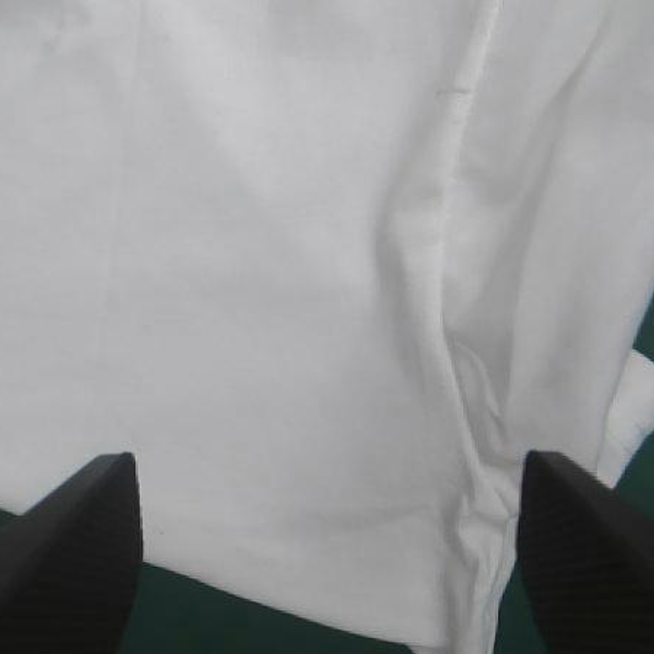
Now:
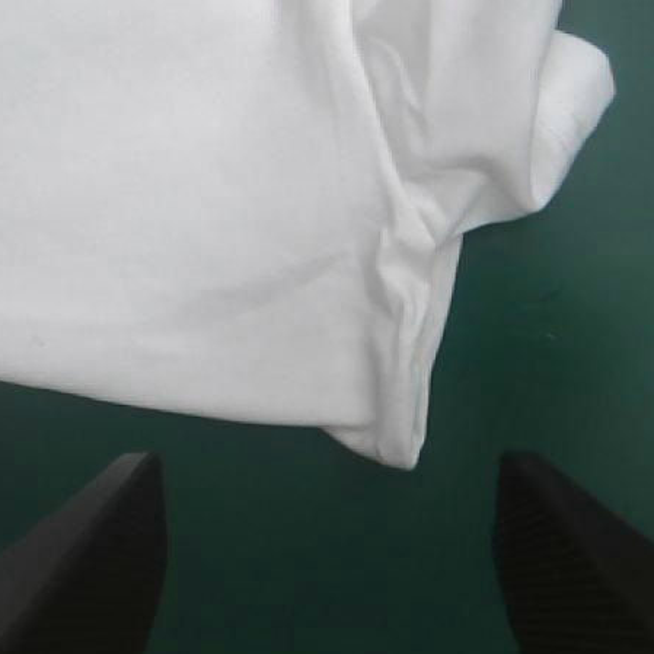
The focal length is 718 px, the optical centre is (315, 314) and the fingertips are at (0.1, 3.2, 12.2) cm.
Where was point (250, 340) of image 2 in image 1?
[341, 560]
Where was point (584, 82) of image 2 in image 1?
[649, 399]
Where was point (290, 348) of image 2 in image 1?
[375, 572]
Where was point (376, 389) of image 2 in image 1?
[450, 623]
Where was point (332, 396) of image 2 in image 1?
[410, 620]
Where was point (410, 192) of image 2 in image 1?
[487, 472]
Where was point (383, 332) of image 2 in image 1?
[459, 580]
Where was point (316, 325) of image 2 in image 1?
[399, 557]
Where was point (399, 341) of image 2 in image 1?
[474, 593]
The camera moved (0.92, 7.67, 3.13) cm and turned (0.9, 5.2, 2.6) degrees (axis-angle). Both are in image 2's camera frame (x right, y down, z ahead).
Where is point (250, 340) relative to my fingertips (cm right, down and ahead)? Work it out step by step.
Match in image 1: (341, 560)
Lens distortion: small
With the camera's turn undone = (341, 560) rotated by (-0.9, -5.2, -2.6) degrees = (287, 573)
Shift in y = 573 - 340 = 233 px
Pixels from centre = 573 - 314 = 259 px
Depth = (focal length * move down - pixels from centre * move ahead) / shift = (718 * 7.67 - 259 * 3.13) / 233 = (5507.06 - 810.67) / 233 = 4696.39 / 233 = 20.2 cm
Right of the camera = (x - centre x) * depth / focal length = (250 - 315) * 20.2 / 718 = -1.8 cm
Down from the camera = (y - centre y) * depth / focal length = (340 - 314) * 20.2 / 718 = 0.7 cm
Offset = (right, down, depth) - fingertips = (-1.8, 0.7, 20.2) - (0.1, 3.2, 12.2) = (-1.9, -2.5, 8.0) cm
Is that point where the fingertips would close? no
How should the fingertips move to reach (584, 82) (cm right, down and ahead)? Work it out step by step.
Match in image 1: (649, 399)
Lens distortion: small
With the camera's turn undone = (649, 399) rotated by (-0.9, -5.2, -2.6) degrees = (577, 394)
Shift in y = 394 - 82 = 312 px
Pixels from centre = 394 - 314 = 80 px
Depth = (focal length * move down - pixels from centre * move ahead) / shift = (718 * 7.67 - 80 * 3.13) / 312 = (5507.06 - 250.4) / 312 = 5256.66 / 312 = 16.8 cm
Right of the camera = (x - centre x) * depth / focal length = (584 - 315) * 16.8 / 718 = 6.3 cm
Down from the camera = (y - centre y) * depth / focal length = (82 - 314) * 16.8 / 718 = -5.4 cm
Offset = (right, down, depth) - fingertips = (6.3, -5.4, 16.8) - (0.1, 3.2, 12.2) = (6.2, -8.6, 4.6) cm
Is that point where the fingertips would close? no
